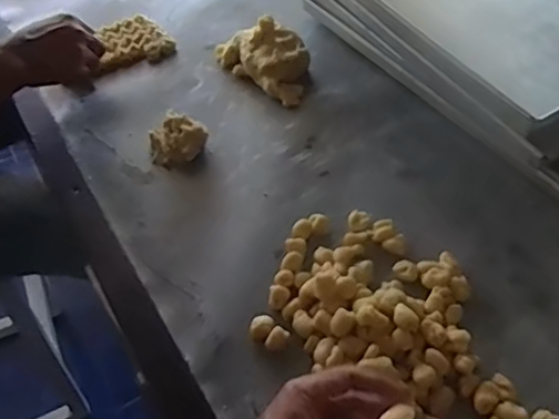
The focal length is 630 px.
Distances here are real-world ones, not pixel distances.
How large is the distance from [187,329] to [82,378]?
0.790 meters

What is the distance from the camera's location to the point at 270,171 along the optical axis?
737 mm

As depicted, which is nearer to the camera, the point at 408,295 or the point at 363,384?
the point at 363,384

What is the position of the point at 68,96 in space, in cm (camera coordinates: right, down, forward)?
(-28.2, -15.1, 83.8)

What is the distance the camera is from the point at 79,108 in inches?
32.44

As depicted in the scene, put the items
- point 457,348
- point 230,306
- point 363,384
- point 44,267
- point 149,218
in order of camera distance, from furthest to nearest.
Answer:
point 44,267 → point 149,218 → point 230,306 → point 457,348 → point 363,384

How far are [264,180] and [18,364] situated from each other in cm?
87.8

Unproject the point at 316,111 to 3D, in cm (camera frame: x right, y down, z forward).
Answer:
(4.7, -12.7, 80.4)

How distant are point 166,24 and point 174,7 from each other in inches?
1.73

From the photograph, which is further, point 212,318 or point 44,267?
point 44,267

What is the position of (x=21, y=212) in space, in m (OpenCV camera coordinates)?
(-0.342, 0.002, 0.844)

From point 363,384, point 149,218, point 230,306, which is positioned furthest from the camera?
point 149,218

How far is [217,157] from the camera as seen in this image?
30.08 inches

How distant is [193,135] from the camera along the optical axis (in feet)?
2.463

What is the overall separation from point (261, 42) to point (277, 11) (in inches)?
5.42

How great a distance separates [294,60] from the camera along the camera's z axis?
0.818 metres

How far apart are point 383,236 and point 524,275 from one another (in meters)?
0.143

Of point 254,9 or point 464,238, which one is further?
point 254,9

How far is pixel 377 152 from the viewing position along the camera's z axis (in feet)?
2.498

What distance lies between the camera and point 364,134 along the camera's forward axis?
2.566 ft

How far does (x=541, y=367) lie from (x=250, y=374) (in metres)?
0.260

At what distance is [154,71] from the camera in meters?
0.872

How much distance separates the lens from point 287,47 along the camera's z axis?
818 millimetres
